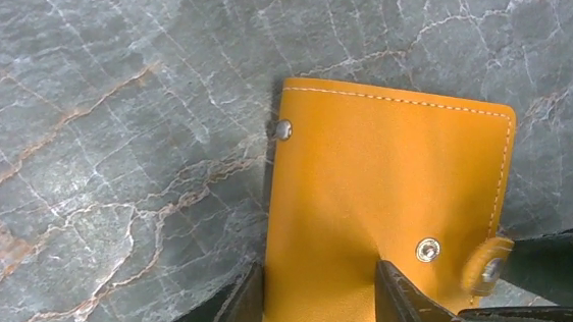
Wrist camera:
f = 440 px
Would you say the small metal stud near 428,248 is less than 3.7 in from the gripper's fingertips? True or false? true
